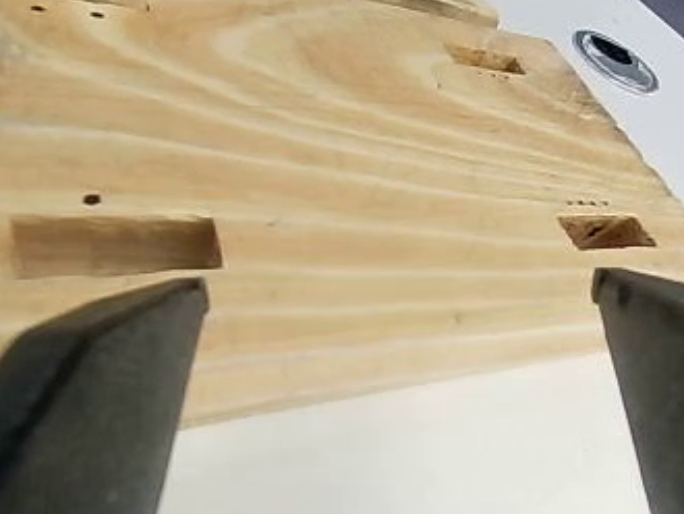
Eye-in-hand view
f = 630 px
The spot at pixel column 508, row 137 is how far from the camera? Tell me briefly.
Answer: Maybe 23.2 cm.
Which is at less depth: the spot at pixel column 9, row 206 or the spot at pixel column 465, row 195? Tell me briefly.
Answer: The spot at pixel column 9, row 206, I think.
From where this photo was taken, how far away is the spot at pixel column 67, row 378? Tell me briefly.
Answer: Roughly 6.8 cm.
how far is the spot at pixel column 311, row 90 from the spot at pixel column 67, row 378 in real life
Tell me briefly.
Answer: My estimate is 15.1 cm.
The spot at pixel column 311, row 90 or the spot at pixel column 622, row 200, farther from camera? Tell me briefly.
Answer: Looks like the spot at pixel column 622, row 200.
